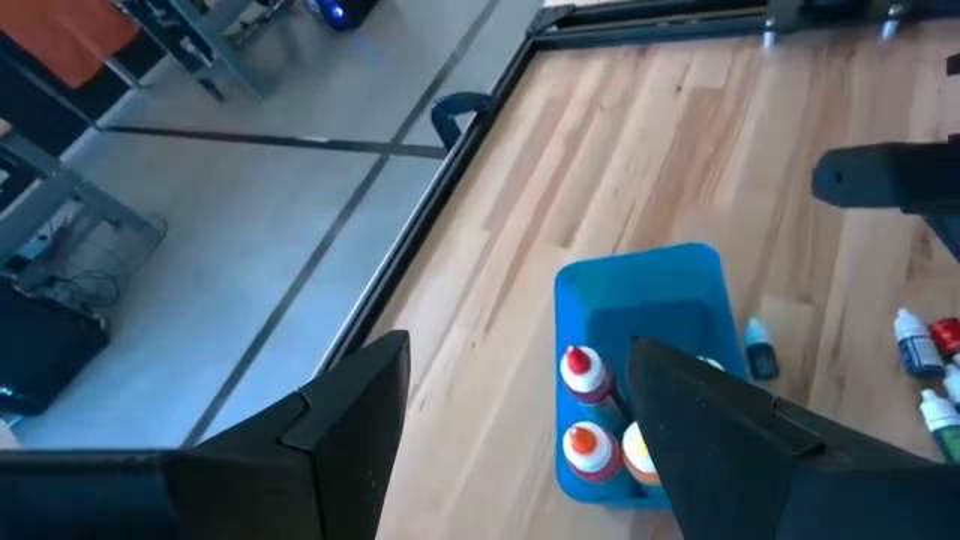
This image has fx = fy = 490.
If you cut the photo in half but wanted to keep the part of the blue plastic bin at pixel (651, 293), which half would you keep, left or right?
Right
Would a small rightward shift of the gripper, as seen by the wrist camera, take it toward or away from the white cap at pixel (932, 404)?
Toward
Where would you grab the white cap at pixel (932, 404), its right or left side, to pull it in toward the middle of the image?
Left
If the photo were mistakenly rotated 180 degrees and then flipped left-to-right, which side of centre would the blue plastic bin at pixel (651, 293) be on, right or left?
Right
